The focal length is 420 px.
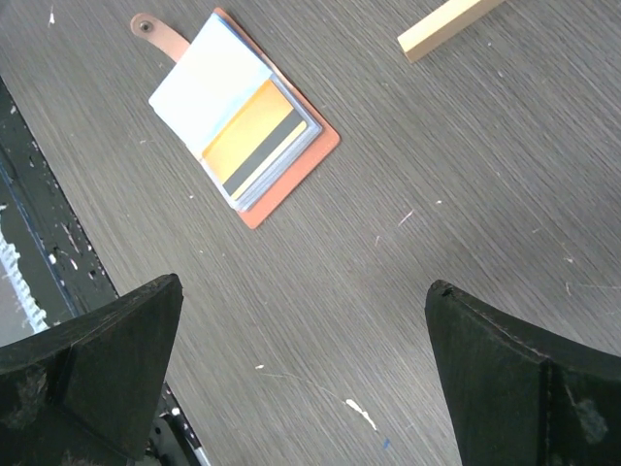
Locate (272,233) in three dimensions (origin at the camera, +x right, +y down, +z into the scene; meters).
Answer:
(-0.031, 0.001, 0.340)

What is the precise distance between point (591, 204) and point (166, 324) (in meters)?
0.251

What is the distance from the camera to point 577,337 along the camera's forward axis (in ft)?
0.837

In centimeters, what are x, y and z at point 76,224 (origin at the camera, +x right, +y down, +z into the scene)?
(-24.3, -0.8, 43.2)

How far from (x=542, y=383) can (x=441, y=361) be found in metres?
0.058

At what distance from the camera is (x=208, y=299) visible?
14.41 inches

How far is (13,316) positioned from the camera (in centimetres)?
46.8

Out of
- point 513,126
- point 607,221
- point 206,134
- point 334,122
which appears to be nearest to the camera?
point 607,221

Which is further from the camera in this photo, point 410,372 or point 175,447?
point 175,447

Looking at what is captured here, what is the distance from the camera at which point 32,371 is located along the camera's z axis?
71mm

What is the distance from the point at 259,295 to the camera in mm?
345

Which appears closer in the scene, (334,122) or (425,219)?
(425,219)

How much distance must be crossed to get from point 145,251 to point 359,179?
21.8 centimetres

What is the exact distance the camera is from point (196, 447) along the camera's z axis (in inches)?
14.67

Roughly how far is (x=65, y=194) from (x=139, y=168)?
0.347 ft

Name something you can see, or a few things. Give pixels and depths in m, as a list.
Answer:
- card holder [243,121]: 0.334 m

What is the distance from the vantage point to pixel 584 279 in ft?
0.831

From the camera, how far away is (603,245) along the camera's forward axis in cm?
25.0
